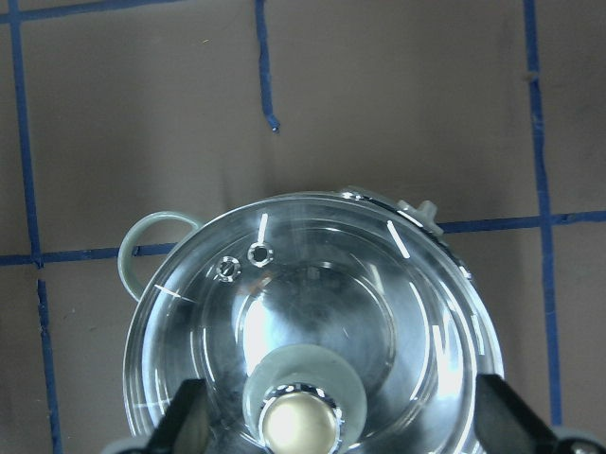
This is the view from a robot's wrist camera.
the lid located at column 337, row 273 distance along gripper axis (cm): 19.7
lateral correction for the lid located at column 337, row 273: right
